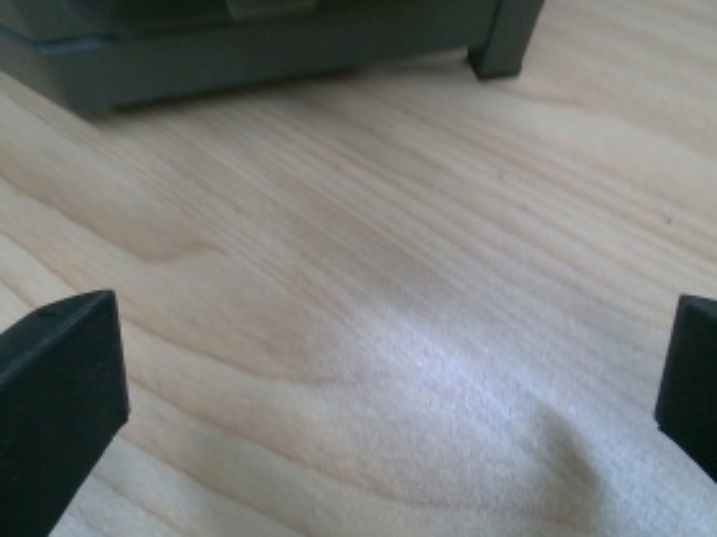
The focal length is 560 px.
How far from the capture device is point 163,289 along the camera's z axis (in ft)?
0.519

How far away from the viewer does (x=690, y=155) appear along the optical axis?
18.9 cm

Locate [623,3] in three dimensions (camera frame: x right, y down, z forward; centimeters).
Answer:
(11.0, -11.0, 23.5)

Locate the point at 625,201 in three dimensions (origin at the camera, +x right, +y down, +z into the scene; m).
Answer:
(0.083, -0.021, 0.176)

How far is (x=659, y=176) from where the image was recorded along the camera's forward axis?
183mm

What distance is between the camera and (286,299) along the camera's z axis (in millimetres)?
156

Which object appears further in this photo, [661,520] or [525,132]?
[525,132]

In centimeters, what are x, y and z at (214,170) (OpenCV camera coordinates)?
(-4.7, -3.2, 18.2)

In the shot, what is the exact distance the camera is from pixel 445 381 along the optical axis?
5.67 inches

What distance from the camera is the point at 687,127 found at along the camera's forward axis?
197 millimetres

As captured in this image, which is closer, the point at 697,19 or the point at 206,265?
the point at 206,265

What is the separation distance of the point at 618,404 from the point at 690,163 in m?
0.093

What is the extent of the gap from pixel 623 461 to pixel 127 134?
0.583 feet

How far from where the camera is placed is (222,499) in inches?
5.08

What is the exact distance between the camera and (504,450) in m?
0.136

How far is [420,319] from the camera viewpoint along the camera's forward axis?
0.500 ft

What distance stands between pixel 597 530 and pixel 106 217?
0.159m

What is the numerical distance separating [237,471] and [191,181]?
0.308 feet

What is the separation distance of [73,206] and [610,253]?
0.164 meters

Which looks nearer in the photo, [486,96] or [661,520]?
[661,520]

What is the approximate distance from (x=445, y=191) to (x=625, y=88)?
0.088 m
